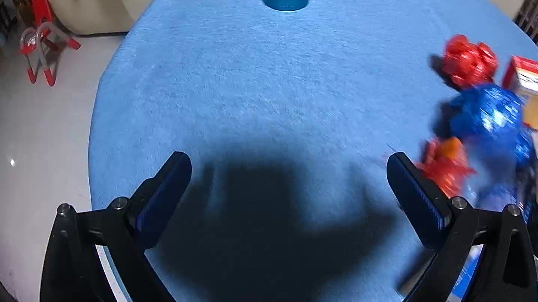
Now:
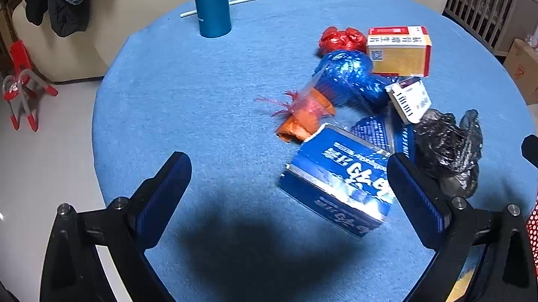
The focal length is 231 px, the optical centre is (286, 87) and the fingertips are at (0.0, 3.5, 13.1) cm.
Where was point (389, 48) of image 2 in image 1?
out of view
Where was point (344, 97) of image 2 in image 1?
[483, 153]
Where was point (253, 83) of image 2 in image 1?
[359, 105]
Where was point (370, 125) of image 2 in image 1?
[504, 196]
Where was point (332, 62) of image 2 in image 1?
[486, 107]
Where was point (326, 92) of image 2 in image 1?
[465, 143]
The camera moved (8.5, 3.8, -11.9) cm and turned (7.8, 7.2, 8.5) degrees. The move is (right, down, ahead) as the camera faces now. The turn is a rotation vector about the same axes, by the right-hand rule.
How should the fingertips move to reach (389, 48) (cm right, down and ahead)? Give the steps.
Match in image 1: out of view, so can't triangulate
Depth by eye ≈ 25.3 cm
Right of the camera ≈ 12.2 cm
Down from the camera ≈ -4.6 cm
Offset = (right, down, depth) − fingertips = (12.2, -4.6, 25.3) − (0.0, 3.5, 13.1) = (12.2, -8.1, 12.2) cm
Would closing now pinch that exact spot? no
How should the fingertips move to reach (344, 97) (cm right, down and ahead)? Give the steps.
Match in image 1: (483, 153)
Lens distortion: too large to triangulate
Depth by eye ≈ 25.5 cm
Right of the camera = (x − centre x) × depth ÷ focal length = (344 − 286) × 25.5 ÷ 231 = 6.4 cm
Down from the camera = (y − centre y) × depth ÷ focal length = (97 − 87) × 25.5 ÷ 231 = 1.1 cm
Offset = (right, down, depth) − fingertips = (6.4, 1.1, 25.5) − (0.0, 3.5, 13.1) = (6.4, -2.4, 12.4) cm
Would closing now pinch that exact spot? no
